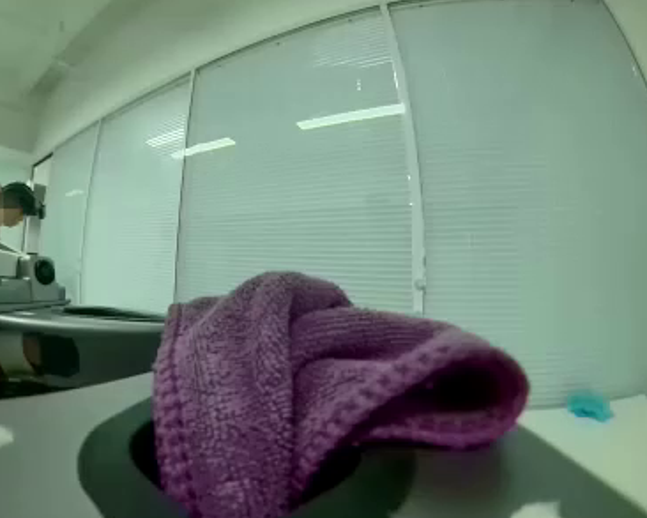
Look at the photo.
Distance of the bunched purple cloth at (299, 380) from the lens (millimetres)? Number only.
71
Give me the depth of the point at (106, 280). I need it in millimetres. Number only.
1425
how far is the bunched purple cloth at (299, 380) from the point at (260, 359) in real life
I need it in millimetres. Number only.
13
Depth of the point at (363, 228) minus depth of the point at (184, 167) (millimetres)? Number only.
-243
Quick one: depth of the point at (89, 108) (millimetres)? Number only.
1588
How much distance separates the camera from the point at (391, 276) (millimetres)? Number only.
986
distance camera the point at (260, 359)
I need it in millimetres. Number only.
65
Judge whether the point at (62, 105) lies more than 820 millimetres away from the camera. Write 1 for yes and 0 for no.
1
